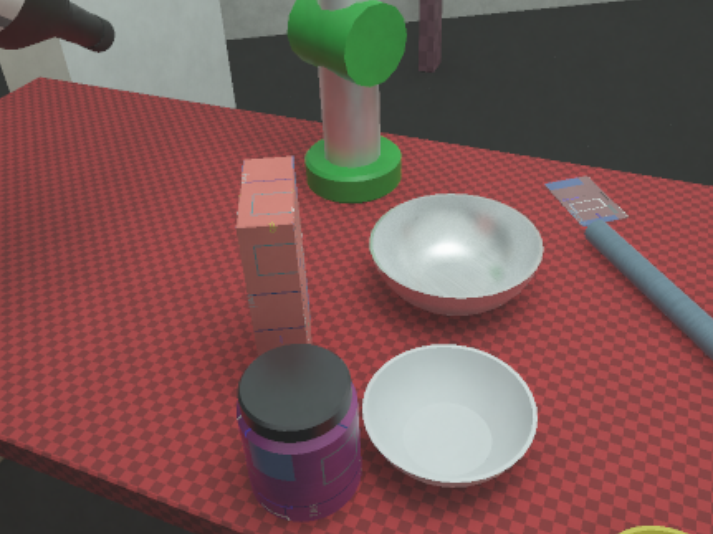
Of the box located at <273, 253> and point <78, 415>, the one farther from the camera is point <78, 415>.
From the viewpoint of this photo, the bowl located at <455, 252> is 697 mm away.
distance from point <550, 139> to the bowl located at <455, 252> is roughly 1681 mm
The range from the camera to point <179, 141> is 910 mm.
In camera coordinates, point <369, 419> has a depth of 511 mm.
The camera is separated from point <280, 224> by 466 mm.
